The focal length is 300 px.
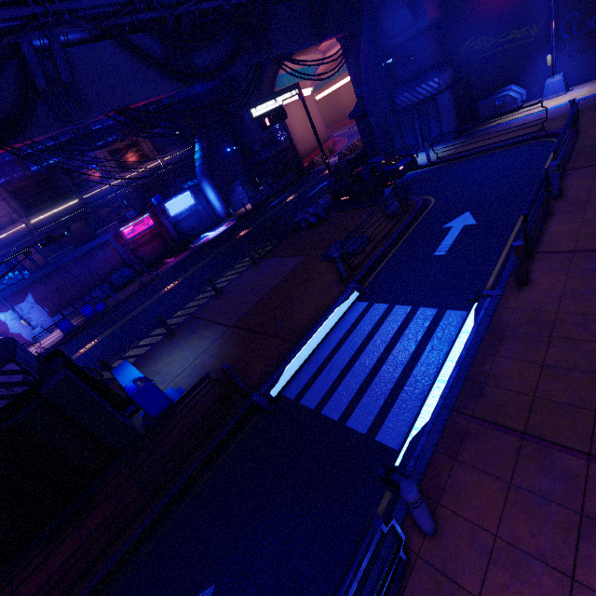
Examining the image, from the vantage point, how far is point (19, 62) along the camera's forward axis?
342 inches

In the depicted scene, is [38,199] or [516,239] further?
[38,199]

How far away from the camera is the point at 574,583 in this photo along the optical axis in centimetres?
314

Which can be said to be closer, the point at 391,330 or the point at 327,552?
the point at 327,552

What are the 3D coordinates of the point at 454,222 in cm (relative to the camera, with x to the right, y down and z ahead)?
(571, -276, 1084)

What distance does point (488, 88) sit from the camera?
63.2 ft

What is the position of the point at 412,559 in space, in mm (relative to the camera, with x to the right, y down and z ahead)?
(1474, 3374, 3850)

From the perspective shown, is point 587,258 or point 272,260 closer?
point 587,258

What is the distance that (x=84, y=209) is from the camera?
31.3 m

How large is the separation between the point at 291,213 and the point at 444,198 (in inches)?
489

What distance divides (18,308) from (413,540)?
32032 millimetres

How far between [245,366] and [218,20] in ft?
50.8

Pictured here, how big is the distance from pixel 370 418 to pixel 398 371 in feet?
4.19

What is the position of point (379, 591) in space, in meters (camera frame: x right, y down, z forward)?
(1.02, 3.68, 3.74)

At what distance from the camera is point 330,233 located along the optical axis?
15.1 metres

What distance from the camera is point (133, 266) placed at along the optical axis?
29.7 metres

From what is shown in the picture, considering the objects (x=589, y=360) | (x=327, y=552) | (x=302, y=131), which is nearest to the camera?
(x=327, y=552)

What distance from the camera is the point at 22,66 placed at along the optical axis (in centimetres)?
874

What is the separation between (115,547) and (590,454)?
27.0 feet

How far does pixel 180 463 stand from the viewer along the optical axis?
6836 millimetres

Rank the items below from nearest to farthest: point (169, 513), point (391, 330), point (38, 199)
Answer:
1. point (169, 513)
2. point (391, 330)
3. point (38, 199)

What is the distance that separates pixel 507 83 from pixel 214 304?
22242 millimetres

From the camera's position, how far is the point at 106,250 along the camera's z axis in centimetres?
2834
